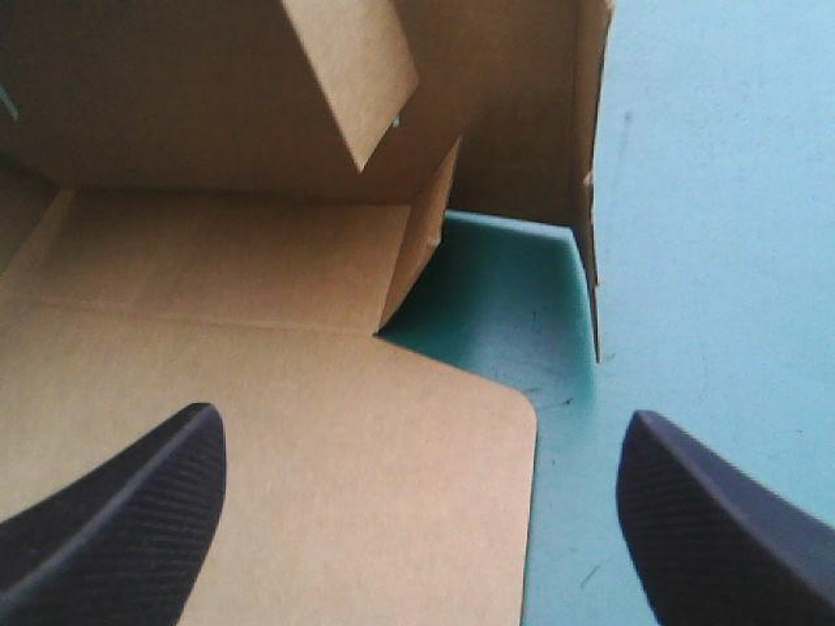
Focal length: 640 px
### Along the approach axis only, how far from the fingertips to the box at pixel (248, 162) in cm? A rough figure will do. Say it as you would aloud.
Twenty-eight centimetres.

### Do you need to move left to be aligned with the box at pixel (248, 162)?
Yep.

